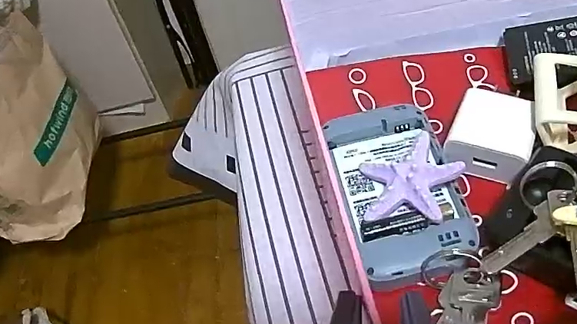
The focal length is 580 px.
- If both sat the same distance from one lamp, which of the white charger or the paper bag seen at (1, 143) would cast the larger shadow?
[A] the white charger
[B] the paper bag
- [B]
- To bring the paper bag seen at (1, 143) to the middle of the view, should the image content be dragged left or right?
[A] left
[B] right
- [B]
- If you covered the right half of this photo with your hand, would most of the white charger still be visible?
[A] yes
[B] no
- [B]
